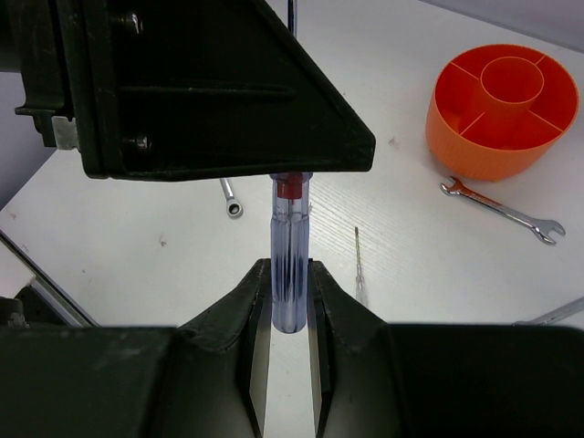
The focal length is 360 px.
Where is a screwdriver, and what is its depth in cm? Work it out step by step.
Position in the image: (289, 233)
Endpoints: (271, 252), (307, 252)
Apparent size = 307 - 271 = 36 px
Actual size ≈ 1.4 cm
Depth = focal length × actual size / apparent size = 360 × 1.4 / 36 = 14.0 cm
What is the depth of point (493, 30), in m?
0.543
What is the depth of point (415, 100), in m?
0.524
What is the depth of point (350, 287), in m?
0.445
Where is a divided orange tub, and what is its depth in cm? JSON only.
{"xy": [502, 109], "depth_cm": 37.7}
